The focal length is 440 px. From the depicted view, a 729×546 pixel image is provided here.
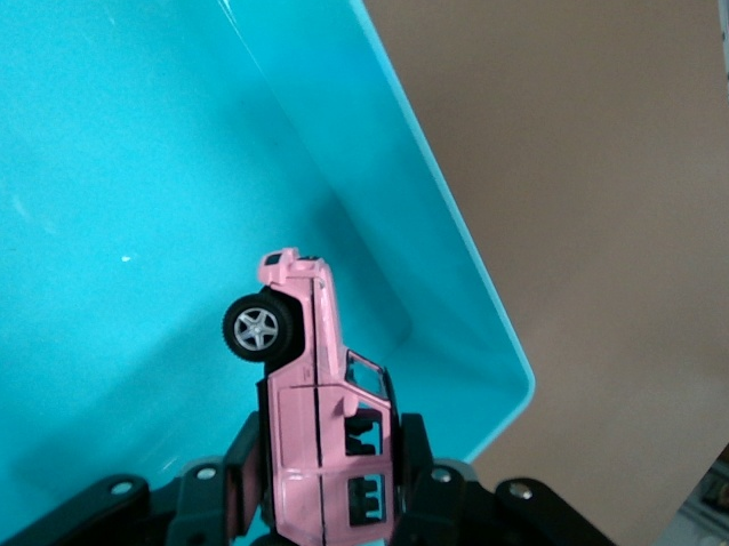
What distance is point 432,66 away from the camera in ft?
0.913

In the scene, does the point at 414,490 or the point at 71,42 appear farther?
the point at 71,42

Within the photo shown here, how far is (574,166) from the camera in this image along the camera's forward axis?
0.357m

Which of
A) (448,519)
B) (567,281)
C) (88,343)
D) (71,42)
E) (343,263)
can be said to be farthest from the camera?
(567,281)

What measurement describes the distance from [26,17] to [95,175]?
66 millimetres

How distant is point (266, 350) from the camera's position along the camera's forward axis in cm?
13.0

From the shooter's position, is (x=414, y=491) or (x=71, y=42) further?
(x=71, y=42)

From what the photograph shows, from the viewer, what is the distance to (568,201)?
0.363 metres

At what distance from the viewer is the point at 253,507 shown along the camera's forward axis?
133mm

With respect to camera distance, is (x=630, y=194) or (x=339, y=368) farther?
(x=630, y=194)

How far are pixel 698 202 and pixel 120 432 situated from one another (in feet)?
1.804

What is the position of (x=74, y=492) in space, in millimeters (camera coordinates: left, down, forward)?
(156, 119, 237)

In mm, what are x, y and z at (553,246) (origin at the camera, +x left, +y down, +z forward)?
(-158, -22, 367)

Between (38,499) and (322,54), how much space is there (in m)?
0.263

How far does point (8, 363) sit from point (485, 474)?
36.2 centimetres

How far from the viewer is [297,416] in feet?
0.423

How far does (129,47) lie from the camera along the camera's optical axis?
0.669 feet

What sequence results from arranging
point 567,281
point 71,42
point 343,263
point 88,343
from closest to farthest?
point 71,42 < point 88,343 < point 343,263 < point 567,281

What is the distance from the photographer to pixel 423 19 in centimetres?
26.8

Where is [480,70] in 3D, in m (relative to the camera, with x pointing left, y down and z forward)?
(-0.078, -0.136, 0.295)

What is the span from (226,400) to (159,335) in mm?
57

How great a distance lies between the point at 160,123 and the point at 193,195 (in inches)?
1.48

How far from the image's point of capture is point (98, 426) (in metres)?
0.234
